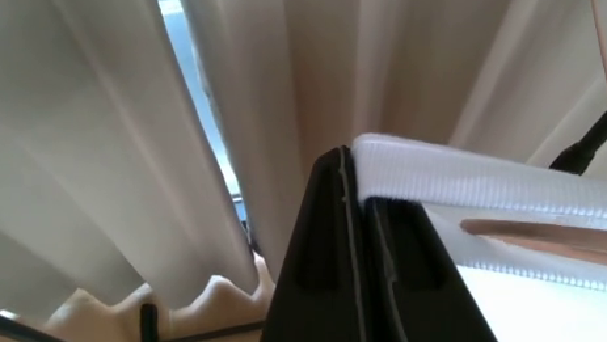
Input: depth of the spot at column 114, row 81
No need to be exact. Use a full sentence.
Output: The camera's distance to the spot at column 114, row 81 comes out to 59 cm.
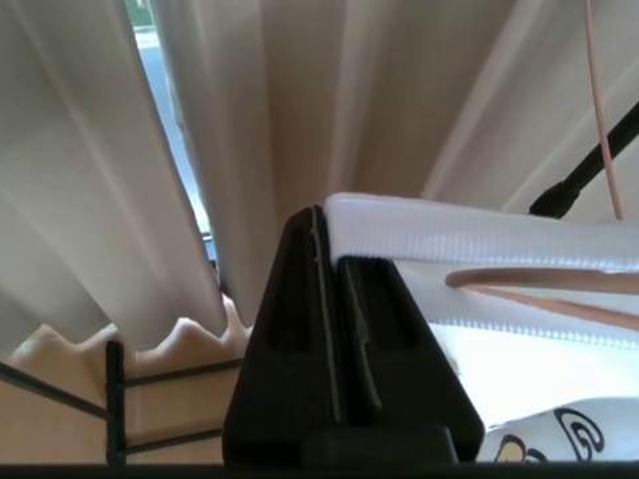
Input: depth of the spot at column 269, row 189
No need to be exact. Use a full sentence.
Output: The camera's distance to the spot at column 269, row 189 comes out to 74 cm.
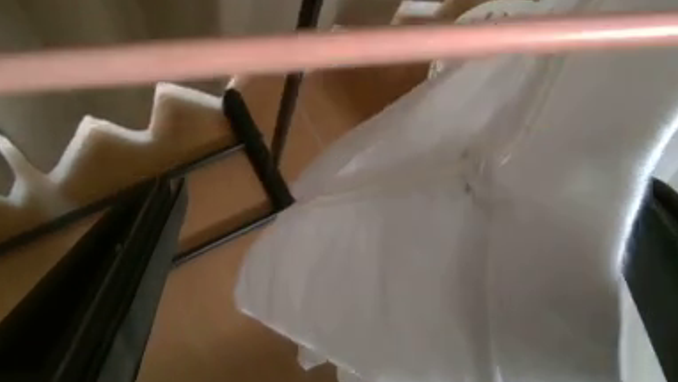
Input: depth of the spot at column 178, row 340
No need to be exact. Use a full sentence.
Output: The camera's distance to the spot at column 178, row 340 comes out to 109 cm.
